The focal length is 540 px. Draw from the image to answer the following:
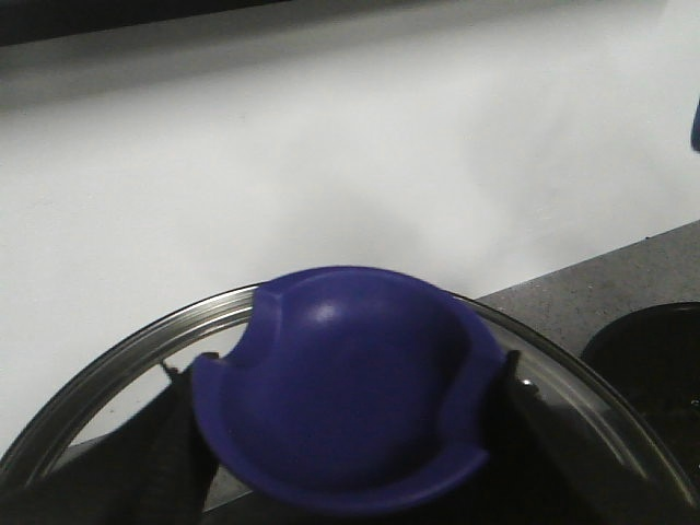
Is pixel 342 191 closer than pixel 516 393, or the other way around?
pixel 516 393

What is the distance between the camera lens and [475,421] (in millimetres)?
100

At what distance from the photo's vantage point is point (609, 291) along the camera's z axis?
20.55 inches

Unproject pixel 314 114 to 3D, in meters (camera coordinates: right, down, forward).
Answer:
(-0.024, -0.085, 0.362)

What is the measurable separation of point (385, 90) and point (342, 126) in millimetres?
39

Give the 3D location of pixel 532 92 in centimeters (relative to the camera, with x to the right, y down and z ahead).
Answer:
(14.2, -11.6, 42.6)

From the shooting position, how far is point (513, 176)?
0.46m

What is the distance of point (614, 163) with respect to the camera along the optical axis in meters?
0.50

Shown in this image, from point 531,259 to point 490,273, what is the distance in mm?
46

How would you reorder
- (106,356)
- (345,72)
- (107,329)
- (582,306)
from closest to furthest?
(106,356), (345,72), (107,329), (582,306)

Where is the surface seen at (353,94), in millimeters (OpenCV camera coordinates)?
(2, -99, 367)

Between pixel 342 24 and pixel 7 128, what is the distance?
202 millimetres

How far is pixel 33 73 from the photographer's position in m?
0.29

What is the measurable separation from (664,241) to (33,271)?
582mm

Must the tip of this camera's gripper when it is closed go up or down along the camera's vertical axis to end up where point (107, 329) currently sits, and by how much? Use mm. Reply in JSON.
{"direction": "down", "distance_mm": 29}

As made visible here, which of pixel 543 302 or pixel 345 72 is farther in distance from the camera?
pixel 543 302

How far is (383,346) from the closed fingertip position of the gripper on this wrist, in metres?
0.01

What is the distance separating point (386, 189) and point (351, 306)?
29.7 cm

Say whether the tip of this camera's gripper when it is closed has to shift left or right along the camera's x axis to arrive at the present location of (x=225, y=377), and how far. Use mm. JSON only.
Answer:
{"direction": "left", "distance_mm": 23}

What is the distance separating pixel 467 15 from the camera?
37.3 centimetres

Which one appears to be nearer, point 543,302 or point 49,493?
point 49,493

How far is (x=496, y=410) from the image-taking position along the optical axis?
103 millimetres

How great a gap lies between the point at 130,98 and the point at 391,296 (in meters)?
0.25

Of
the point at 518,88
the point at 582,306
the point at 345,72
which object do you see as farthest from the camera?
the point at 582,306

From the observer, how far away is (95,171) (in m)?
0.32

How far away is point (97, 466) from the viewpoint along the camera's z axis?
86 mm

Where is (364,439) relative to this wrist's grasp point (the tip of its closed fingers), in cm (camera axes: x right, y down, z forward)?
(0.3, 0.5, -1.2)
